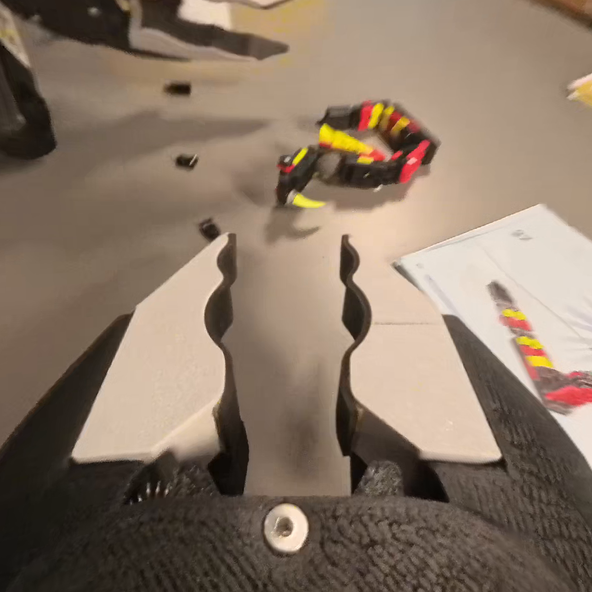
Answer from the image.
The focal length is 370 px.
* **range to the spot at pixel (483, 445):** 2.6 inches
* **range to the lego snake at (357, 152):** 8.6 inches
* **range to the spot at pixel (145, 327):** 3.6 inches
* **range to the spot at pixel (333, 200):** 8.9 inches
